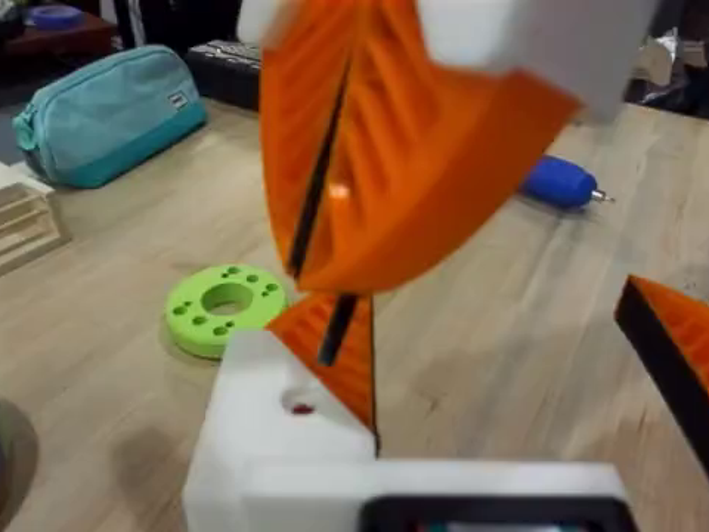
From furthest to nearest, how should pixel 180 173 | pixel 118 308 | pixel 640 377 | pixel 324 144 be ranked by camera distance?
pixel 180 173, pixel 118 308, pixel 640 377, pixel 324 144

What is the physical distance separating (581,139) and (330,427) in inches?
27.93

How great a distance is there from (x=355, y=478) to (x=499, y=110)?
7.3 centimetres

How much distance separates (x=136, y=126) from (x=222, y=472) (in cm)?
56.4

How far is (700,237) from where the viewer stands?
539 millimetres

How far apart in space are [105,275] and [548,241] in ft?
1.318

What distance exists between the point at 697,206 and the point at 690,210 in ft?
0.062

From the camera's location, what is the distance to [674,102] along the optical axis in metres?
1.070

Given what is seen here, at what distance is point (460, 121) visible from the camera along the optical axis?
0.097 metres

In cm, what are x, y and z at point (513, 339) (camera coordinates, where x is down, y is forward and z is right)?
(5.6, 41.0, 12.2)

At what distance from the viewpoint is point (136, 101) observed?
1.972ft

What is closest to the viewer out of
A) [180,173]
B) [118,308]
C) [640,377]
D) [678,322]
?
[678,322]

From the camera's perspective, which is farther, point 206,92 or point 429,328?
point 206,92

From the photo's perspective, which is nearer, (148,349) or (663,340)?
(663,340)

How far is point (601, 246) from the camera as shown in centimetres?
51.7

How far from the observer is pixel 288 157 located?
5.78 inches

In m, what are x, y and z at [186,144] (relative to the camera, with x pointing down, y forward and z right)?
(-0.146, 0.653, -0.200)

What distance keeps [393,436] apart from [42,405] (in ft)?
0.729

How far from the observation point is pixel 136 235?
49.9cm

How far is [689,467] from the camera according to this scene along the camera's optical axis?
32.4 centimetres

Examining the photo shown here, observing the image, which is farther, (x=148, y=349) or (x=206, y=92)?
(x=206, y=92)

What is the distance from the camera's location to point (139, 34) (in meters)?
2.526

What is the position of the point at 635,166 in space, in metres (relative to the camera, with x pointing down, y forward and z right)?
(-0.125, 0.663, 0.352)
